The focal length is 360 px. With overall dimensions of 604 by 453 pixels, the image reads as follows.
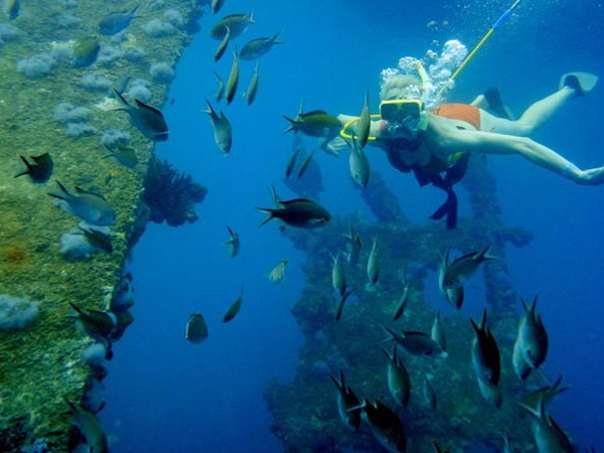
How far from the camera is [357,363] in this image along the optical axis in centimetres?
1056

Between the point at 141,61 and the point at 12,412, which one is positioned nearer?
the point at 12,412

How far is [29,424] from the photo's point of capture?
3.26 meters

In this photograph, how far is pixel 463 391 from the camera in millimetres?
9721

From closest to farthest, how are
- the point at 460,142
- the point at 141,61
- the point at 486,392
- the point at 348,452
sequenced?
1. the point at 486,392
2. the point at 460,142
3. the point at 141,61
4. the point at 348,452

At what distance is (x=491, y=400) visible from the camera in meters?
3.19

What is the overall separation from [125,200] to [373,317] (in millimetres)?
8499

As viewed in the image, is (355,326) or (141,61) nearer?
(141,61)

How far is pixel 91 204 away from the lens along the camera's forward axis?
3.74m

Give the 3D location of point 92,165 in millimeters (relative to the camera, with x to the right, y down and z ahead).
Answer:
(-3574, -1047, 6488)

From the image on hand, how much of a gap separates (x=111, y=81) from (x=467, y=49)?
35694 millimetres

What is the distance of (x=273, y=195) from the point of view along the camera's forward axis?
359 centimetres

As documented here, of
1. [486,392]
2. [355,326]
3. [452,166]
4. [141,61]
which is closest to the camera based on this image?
[486,392]

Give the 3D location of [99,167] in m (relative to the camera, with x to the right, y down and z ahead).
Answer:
(-3.44, -1.01, 6.46)

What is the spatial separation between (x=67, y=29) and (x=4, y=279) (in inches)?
372

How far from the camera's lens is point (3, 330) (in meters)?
3.91

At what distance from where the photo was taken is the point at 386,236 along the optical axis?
1535cm

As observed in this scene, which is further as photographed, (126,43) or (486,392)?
(126,43)

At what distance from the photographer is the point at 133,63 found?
383 inches

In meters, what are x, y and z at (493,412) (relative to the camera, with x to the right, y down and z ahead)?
(5.18, 4.99, 9.38)

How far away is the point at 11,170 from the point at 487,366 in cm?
714

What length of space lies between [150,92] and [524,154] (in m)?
8.08

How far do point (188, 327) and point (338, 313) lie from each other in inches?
69.0
